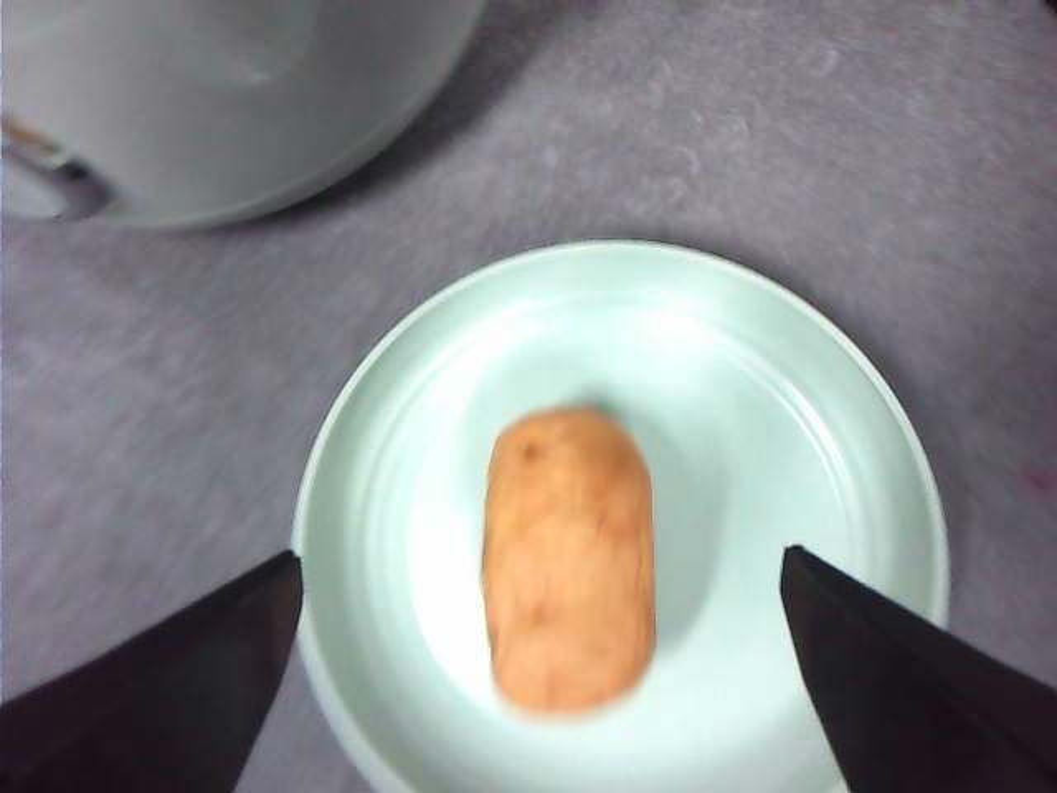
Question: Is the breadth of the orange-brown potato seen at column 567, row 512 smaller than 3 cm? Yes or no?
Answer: no

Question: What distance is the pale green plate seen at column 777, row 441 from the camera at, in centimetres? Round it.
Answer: 25 cm

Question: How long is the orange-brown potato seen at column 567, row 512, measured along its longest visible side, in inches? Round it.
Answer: 3 in

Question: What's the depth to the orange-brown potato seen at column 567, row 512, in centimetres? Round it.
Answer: 20 cm

